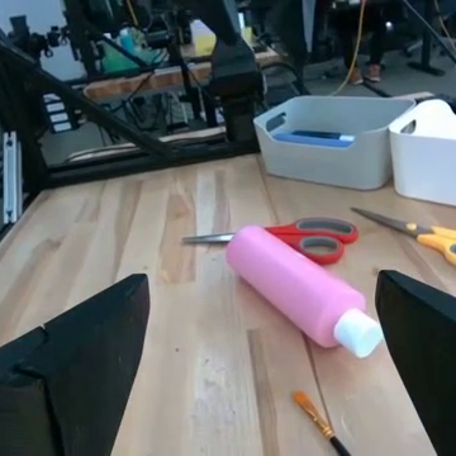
Which is closer to the tips of the gripper's fingers, the red scissors or the pink bottle?
Answer: The pink bottle.
versus the small grey bin at (352,166), is the pink bottle farther or closer in camera depth?
Answer: Closer.
As the frame is displayed, does the small grey bin at (352,166) sit down or up from the red scissors?
Answer: Up.
Is the small grey bin at (352,166) currently to the right of your hand?
Answer: Yep.
